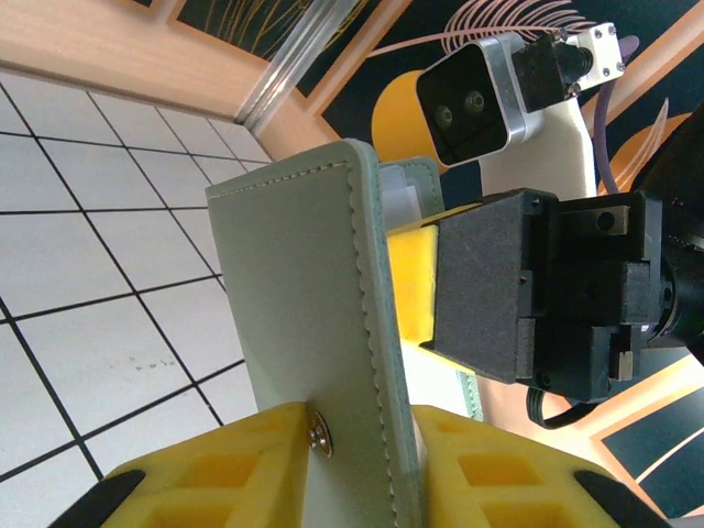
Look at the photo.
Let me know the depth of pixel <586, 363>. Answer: 13.2 centimetres
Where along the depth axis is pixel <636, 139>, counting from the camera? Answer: 58.1 centimetres
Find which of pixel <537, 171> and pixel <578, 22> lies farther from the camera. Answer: Pixel <578, 22>
